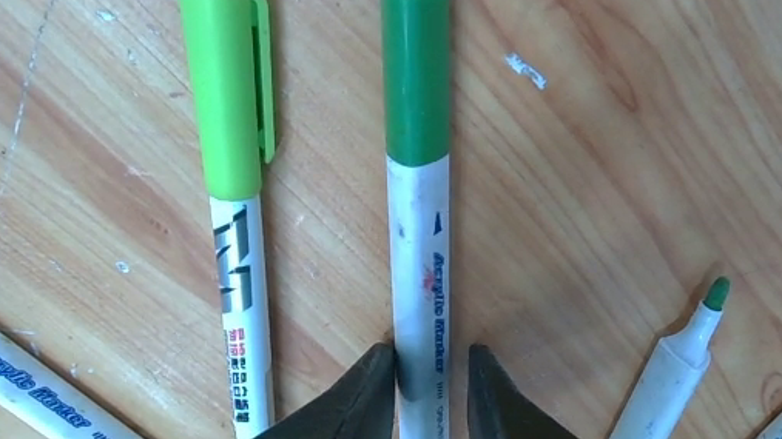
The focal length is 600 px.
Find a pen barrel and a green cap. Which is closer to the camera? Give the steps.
Pen barrel: pixel (6, 373), depth ≈ 14.9 cm
Green cap: pixel (225, 14), depth ≈ 10.3 cm
Comparison: 10.3 < 14.9
Answer: green cap
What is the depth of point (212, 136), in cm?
11.4
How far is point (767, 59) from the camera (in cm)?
11.2
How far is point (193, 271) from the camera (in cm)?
14.2
